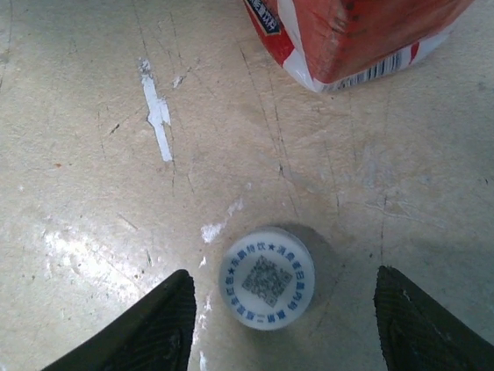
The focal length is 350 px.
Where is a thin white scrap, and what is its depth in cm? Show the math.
Position in the image: (159, 112)
Edge pixels: (148, 61), (166, 161)
Span in the image = √((166 − 148)² + (161 − 61)²) = 102 px
Physical span ≈ 3.7 cm
Depth = focal length × physical span / span in the image = 350 × 3.7 / 102 = 12.7 cm
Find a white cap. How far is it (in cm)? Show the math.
Position in the image: (266, 280)
Edge pixels: (227, 306), (308, 252)
Span in the image = √((308 − 227)² + (306 − 252)²) = 97 px
Physical span ≈ 2.9 cm
Depth = focal length × physical span / span in the image = 350 × 2.9 / 97 = 10.5 cm
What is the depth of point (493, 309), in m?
0.112
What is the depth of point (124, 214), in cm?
11.8
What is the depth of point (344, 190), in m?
0.117
